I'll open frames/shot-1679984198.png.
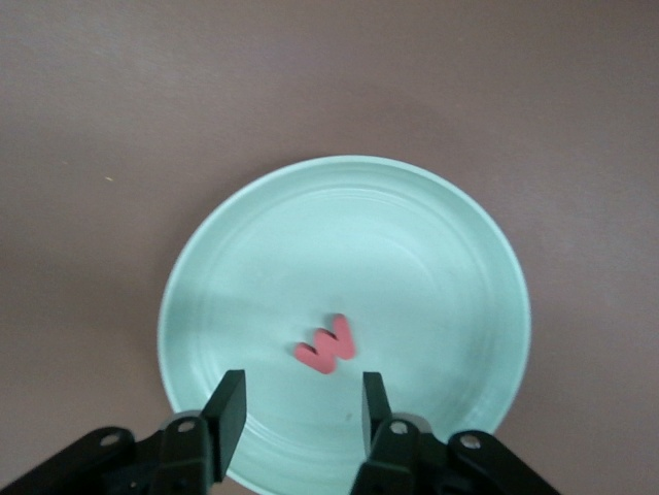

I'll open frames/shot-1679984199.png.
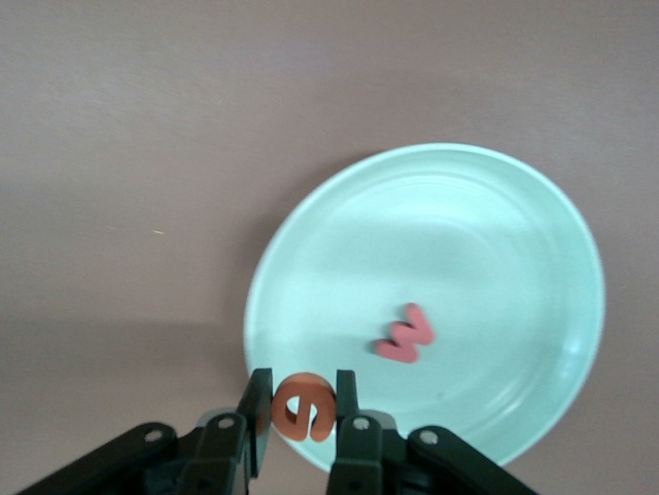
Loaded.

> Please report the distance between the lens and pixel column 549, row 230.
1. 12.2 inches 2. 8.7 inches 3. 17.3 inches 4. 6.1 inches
2. 8.7 inches
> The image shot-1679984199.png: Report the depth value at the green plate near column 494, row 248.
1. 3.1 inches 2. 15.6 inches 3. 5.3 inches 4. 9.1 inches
4. 9.1 inches
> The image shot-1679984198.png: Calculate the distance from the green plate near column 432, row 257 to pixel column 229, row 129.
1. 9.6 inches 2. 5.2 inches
2. 5.2 inches
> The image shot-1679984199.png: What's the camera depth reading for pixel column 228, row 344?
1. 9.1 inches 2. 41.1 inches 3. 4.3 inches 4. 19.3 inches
1. 9.1 inches
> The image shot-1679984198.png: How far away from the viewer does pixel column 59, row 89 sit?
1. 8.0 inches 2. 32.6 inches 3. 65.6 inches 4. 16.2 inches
1. 8.0 inches
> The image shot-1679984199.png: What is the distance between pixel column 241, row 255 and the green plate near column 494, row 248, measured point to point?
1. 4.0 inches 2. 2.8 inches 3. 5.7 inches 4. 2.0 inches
3. 5.7 inches
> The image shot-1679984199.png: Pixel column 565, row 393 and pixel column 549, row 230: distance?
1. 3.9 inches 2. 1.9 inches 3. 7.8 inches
1. 3.9 inches
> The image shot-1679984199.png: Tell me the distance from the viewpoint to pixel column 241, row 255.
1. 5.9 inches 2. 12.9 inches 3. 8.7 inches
3. 8.7 inches
